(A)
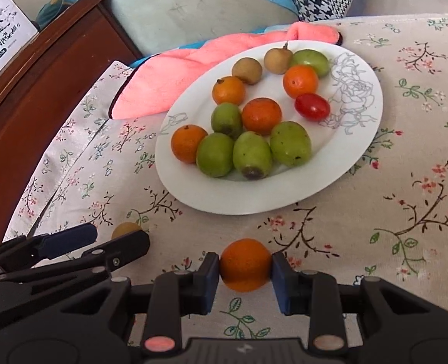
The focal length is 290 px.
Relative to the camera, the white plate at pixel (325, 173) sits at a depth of 17.4 cm.
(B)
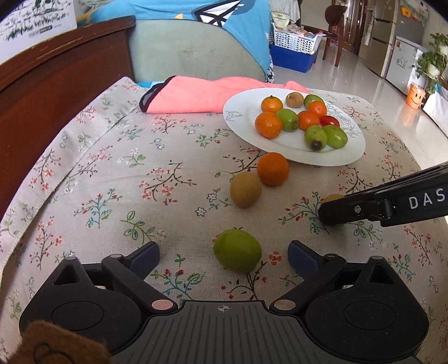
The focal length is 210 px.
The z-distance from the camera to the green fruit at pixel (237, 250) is 13.0 cm.
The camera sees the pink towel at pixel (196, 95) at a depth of 29.4 cm.
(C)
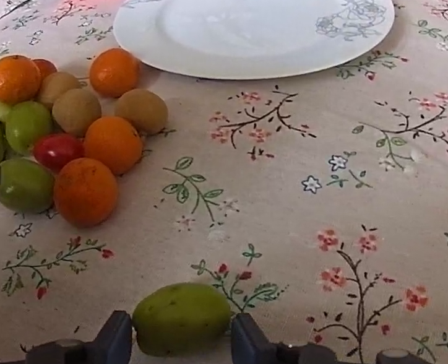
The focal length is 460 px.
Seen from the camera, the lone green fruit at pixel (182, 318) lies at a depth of 13.7 cm.
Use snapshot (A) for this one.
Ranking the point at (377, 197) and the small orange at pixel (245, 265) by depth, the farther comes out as the point at (377, 197).
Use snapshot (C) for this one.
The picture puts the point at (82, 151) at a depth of 23.6 cm.
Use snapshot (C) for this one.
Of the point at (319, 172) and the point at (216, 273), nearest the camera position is the point at (216, 273).
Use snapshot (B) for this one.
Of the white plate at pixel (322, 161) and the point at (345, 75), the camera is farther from the point at (345, 75).
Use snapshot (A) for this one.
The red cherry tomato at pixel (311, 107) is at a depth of 20.2 cm.
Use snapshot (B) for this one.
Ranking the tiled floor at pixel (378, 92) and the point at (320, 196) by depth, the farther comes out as the tiled floor at pixel (378, 92).
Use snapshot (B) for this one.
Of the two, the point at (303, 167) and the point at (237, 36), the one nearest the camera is the point at (303, 167).
